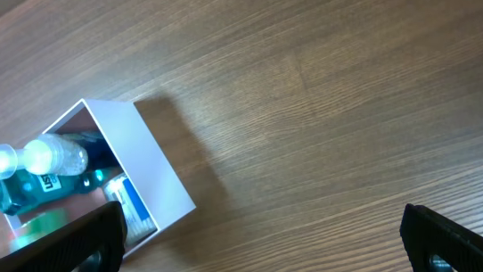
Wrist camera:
**Question:** How much farther forward along the tool axis is the bottle at (19, 193) than the fingertips? Tell me briefly.
**Answer:** 192 millimetres along the approach axis.

**Question:** Sideways distance, fingertips to the bottle at (19, 193)? Tell me briefly.
**Answer:** I'd say 297 millimetres to the left.

